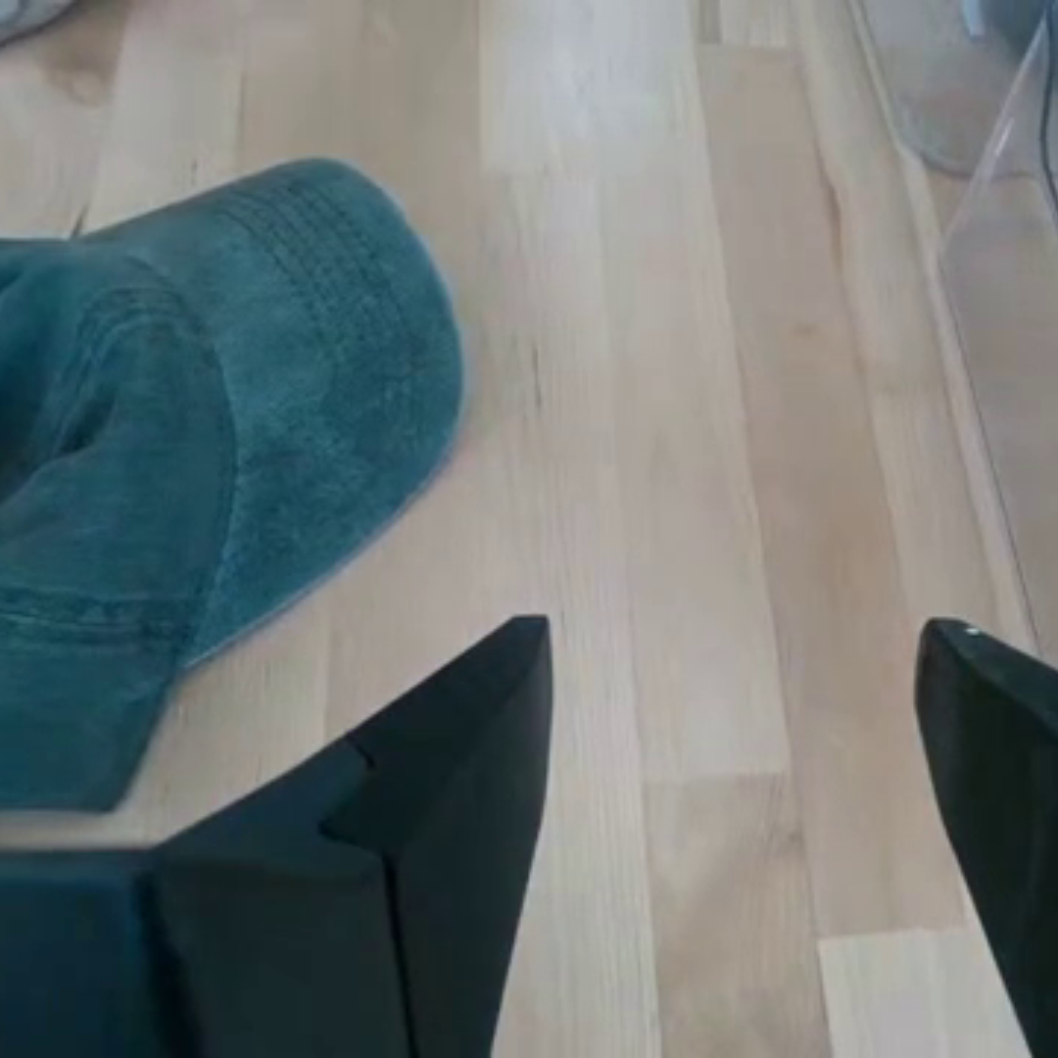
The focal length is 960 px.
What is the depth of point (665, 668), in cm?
30.4
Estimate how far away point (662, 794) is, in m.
0.288
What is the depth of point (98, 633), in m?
0.244
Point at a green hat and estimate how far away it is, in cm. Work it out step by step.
Location: (83, 442)
Edge pixels: (50, 240), (141, 758)
Apparent size = √((141 - 50)² + (758 - 240)²) = 526 px
Physical size ≈ 15.7 cm
Distance from the camera = focal length · physical size / apparent size = 960 · 15.7 / 526 = 28.7 cm
